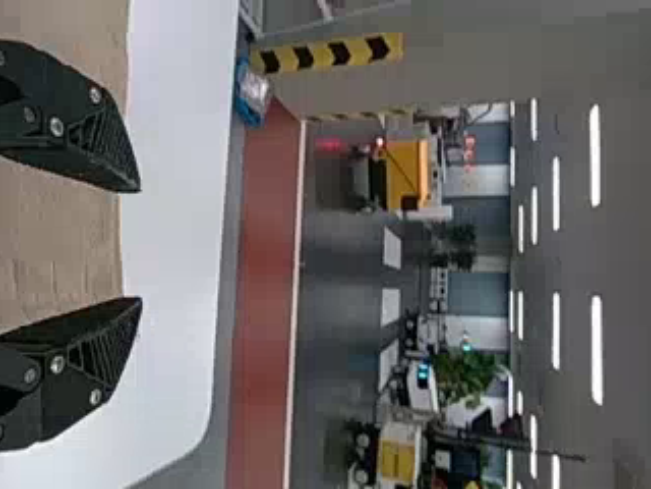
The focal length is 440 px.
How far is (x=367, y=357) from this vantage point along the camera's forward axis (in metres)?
5.682

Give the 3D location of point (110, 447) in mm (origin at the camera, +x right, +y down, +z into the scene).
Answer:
(-182, 171, 360)

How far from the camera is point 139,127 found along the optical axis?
38.8cm

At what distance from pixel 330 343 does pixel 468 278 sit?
33.403 feet

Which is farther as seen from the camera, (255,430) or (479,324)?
(479,324)

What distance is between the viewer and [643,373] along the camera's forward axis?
425.5 centimetres

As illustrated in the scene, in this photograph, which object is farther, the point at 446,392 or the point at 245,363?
the point at 446,392

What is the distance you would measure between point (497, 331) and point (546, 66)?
11.976 metres

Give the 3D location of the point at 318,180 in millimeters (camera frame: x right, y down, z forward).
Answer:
(-70, -541, 3740)

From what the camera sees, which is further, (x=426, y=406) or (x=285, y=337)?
(x=426, y=406)

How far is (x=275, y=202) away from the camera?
294.5 centimetres

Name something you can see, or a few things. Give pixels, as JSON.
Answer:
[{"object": "brown cloth", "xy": [29, 239]}]

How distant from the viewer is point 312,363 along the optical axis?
3.659m

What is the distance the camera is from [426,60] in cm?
222.1

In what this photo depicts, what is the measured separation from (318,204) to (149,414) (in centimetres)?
338.3

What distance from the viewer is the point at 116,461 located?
1.202 ft

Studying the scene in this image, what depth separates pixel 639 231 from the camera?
4.440m

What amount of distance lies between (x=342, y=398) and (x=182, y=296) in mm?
4439
